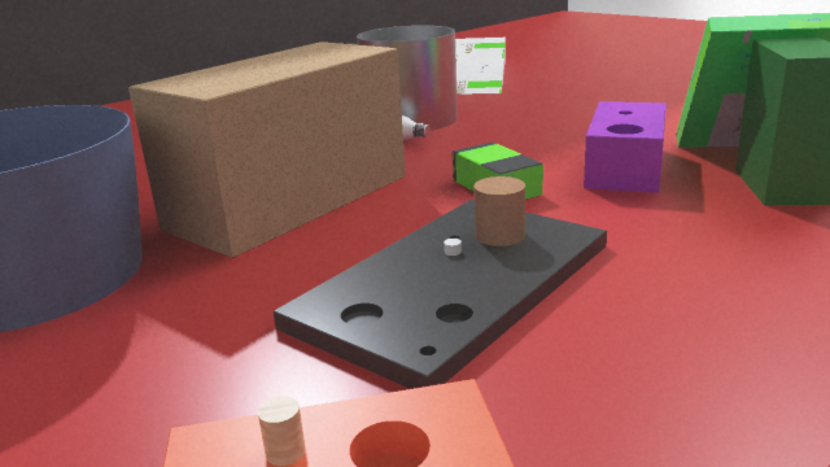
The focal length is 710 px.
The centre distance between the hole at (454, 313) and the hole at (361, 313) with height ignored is 44 mm.
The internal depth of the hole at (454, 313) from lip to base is 6 mm.
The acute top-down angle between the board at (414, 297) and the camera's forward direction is 40 deg.
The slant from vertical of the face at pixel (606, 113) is 90 deg.
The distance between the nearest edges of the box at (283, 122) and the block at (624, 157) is 133 mm.
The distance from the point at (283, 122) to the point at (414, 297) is 153 mm.
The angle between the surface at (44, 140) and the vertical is 6 deg.
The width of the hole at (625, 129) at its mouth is 25 mm.
